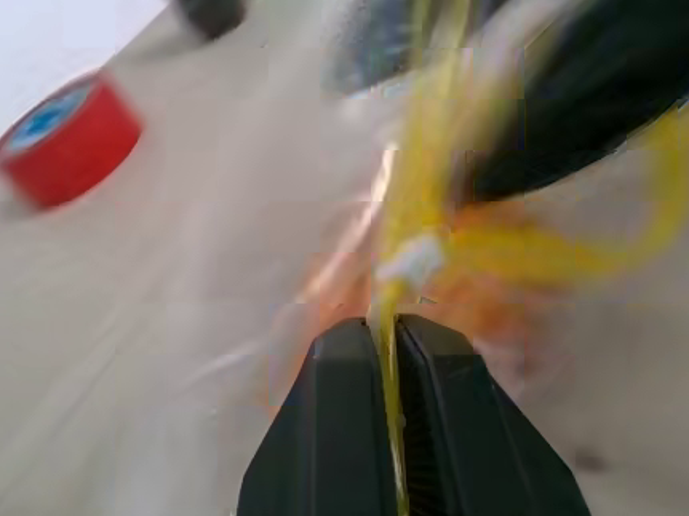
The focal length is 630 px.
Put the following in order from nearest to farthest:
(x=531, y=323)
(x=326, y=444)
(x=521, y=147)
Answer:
(x=326, y=444) < (x=521, y=147) < (x=531, y=323)

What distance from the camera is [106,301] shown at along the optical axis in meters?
0.31

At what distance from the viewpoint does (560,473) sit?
0.213 ft

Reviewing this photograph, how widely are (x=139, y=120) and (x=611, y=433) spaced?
16.39 inches

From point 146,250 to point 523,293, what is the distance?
0.711ft

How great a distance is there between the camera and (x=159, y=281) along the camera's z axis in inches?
11.80

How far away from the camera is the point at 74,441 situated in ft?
0.79

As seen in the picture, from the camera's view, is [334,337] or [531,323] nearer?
[334,337]

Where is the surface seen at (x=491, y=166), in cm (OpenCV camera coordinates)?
(2.4, -1.5, 10.4)

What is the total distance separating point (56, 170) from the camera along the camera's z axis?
42.4 cm

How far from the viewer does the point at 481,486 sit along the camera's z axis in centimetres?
6.2

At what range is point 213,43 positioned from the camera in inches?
21.10

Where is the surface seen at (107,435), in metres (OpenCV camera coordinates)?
(-0.090, 0.068, 0.234)

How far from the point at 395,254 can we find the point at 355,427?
0.04 metres

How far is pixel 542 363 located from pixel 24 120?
0.46m

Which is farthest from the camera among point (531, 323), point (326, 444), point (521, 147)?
point (531, 323)

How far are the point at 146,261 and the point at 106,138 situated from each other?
15.5 centimetres

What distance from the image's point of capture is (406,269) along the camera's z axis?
99 millimetres

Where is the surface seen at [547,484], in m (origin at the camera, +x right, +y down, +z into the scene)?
(0.020, 0.023, 0.063)

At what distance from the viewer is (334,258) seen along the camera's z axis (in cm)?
24.2

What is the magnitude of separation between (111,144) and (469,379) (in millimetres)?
415
